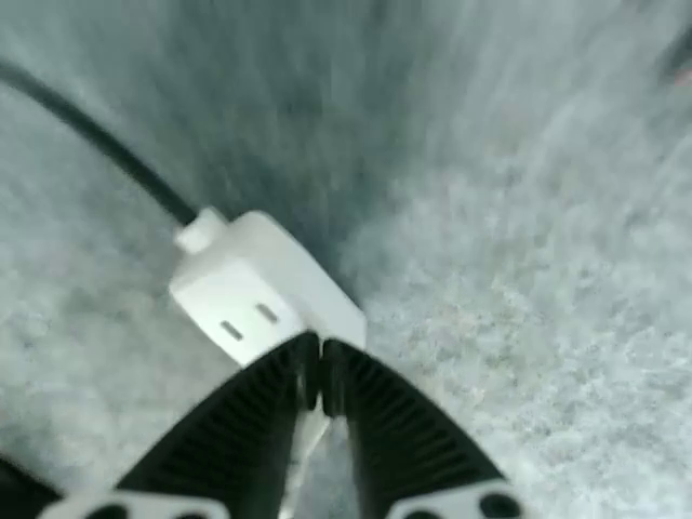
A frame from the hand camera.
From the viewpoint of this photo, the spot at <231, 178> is 5.2 inches away.
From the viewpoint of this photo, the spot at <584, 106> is 4.9 inches away.
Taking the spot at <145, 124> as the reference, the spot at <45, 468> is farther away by 1.4 inches.
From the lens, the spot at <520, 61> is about 4.8 inches away.
